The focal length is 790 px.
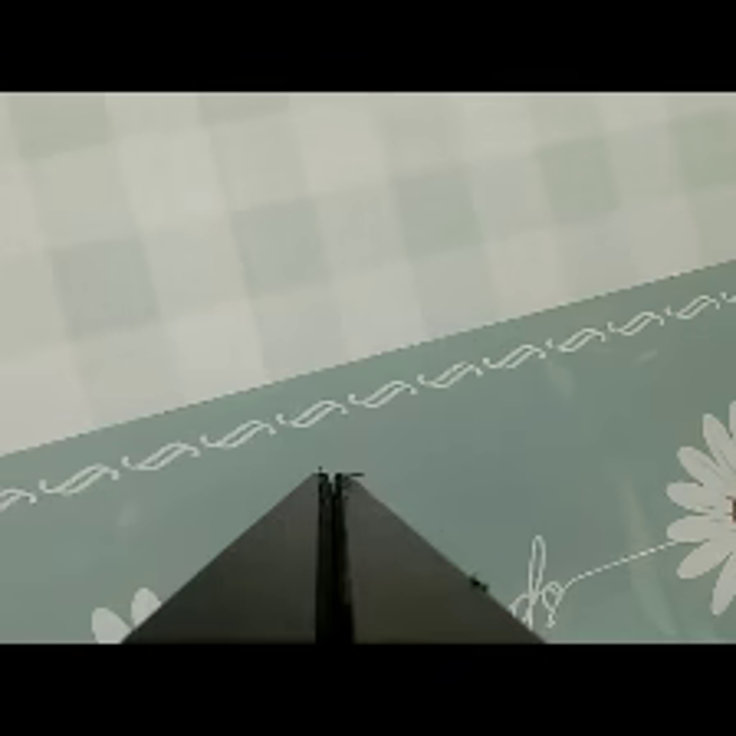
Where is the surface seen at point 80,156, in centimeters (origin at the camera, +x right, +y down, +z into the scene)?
(-11.3, -9.7, 34.0)

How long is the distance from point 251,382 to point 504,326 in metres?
0.128

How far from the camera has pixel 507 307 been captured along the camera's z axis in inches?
15.33

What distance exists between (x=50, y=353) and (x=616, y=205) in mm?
284

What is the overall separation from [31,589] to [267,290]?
164 mm

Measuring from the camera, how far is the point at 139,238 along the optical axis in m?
0.346

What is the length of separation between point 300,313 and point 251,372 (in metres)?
0.036

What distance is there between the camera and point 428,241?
1.245ft

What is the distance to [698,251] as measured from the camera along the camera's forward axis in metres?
0.417

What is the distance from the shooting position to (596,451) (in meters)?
0.400

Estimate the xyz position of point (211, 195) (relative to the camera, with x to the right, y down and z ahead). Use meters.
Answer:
(-0.059, -0.083, 0.354)

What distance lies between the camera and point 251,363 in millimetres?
357

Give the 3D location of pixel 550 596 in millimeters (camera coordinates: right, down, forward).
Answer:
(103, 107, 392)

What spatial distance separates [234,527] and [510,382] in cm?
15.0

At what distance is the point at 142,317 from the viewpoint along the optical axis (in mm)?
346

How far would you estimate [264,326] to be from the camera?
14.14 inches

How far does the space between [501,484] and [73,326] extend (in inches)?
8.35

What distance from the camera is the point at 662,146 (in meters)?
0.412
